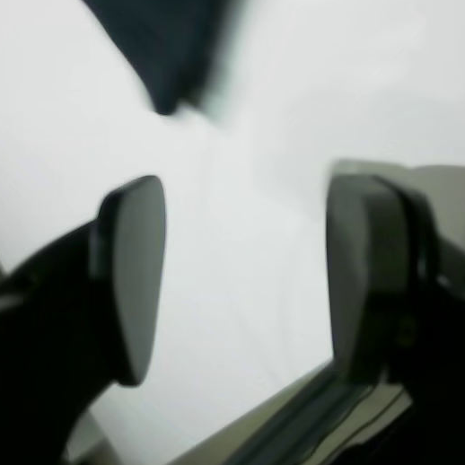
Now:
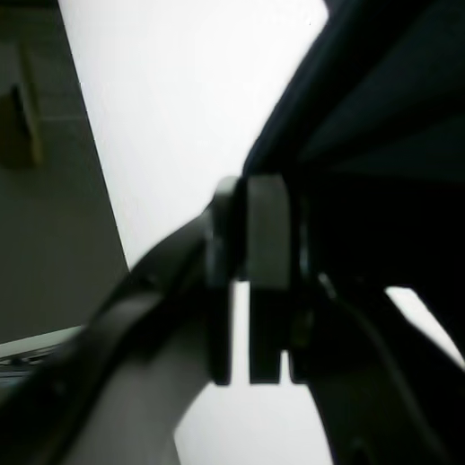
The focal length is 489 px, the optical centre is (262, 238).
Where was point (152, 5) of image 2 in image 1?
out of view
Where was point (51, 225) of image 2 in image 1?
out of view
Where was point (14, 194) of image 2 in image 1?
out of view
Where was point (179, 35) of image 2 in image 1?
out of view
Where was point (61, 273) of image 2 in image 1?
out of view
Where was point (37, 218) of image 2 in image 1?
out of view
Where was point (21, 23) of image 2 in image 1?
out of view
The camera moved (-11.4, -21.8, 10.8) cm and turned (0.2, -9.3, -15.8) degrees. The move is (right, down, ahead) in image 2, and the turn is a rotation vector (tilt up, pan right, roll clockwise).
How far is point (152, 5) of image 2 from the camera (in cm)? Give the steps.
Match in image 1: out of view, so can't triangulate
Depth by eye ≈ 33.9 cm
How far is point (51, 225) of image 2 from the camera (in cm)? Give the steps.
Match in image 1: out of view, so can't triangulate
Depth by eye ≈ 182.5 cm
